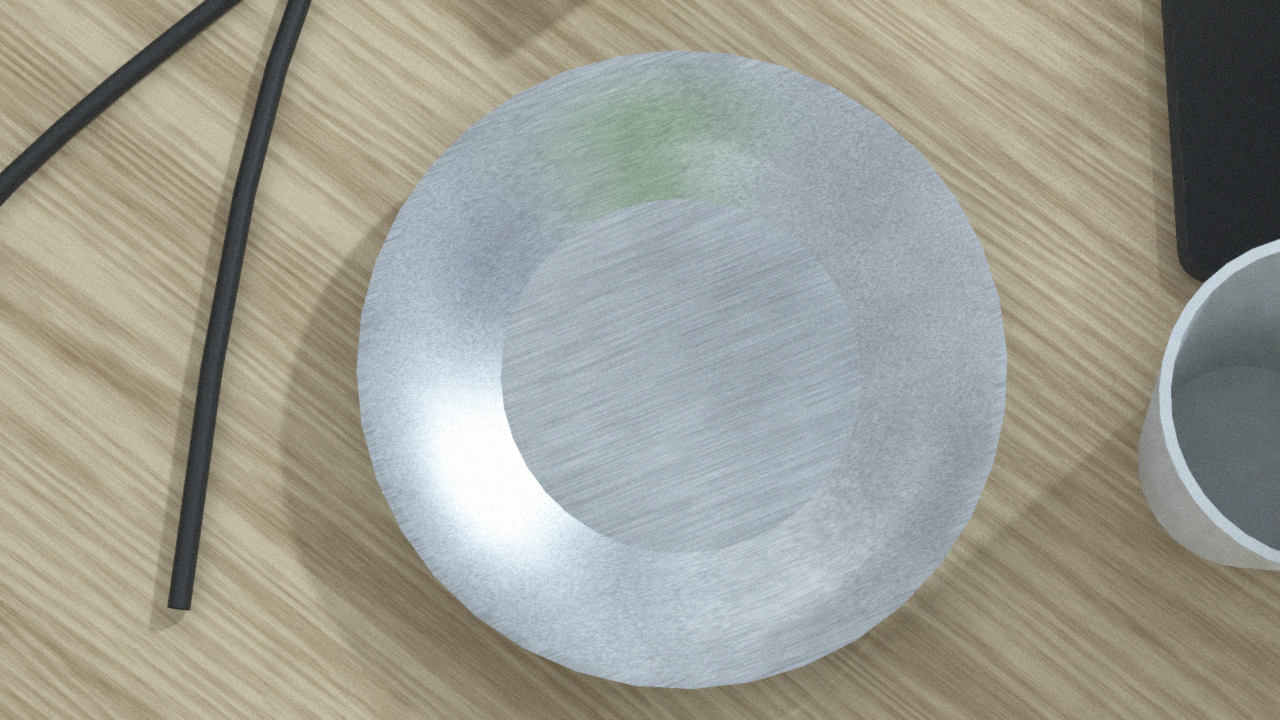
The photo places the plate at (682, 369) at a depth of 30 inches.
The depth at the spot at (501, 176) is 30 inches.
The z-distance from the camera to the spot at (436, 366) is 29 inches.
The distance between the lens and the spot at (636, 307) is 30 inches.
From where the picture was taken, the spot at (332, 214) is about 30 inches away.
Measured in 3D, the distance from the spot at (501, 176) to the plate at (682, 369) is 3 inches.
